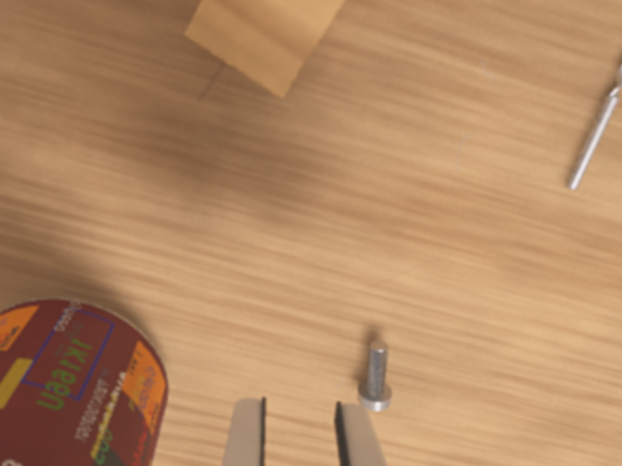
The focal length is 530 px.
How much more depth does the bolt seen at <375, 384> have than the can seen at <7, 465>? 0.071 meters
Tell me the distance between the camera and the cube seen at <265, 10>. 0.111 meters
please estimate depth for pixel <243, 236> 0.158 meters
